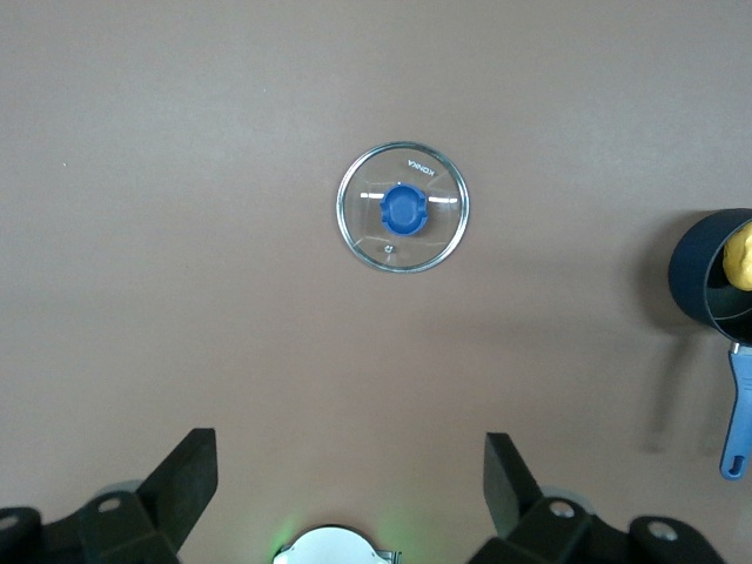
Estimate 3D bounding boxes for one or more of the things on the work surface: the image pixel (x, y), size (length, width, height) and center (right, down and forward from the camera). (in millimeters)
glass pot lid: [403, 207], [169, 166, 57], [35, -92, 577] mm

